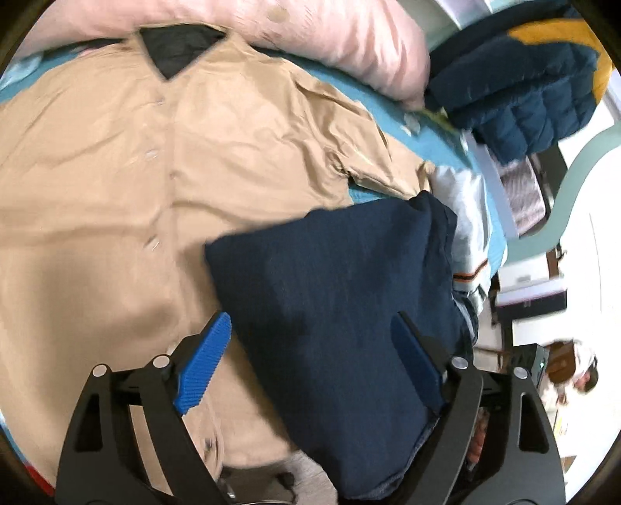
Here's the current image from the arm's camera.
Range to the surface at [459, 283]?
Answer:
The depth is 15.5 inches.
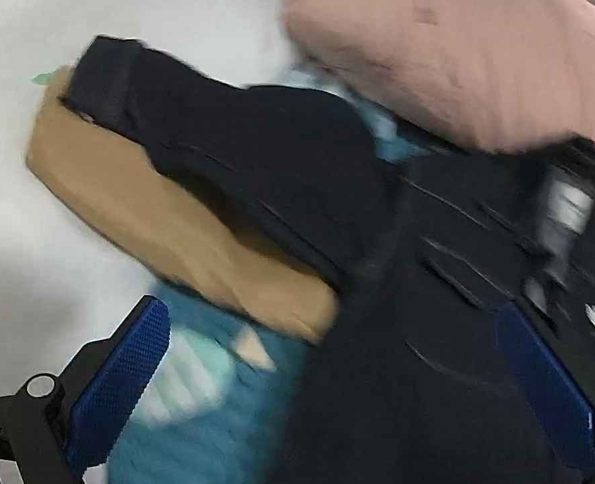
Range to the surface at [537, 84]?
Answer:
The depth is 14.8 inches.
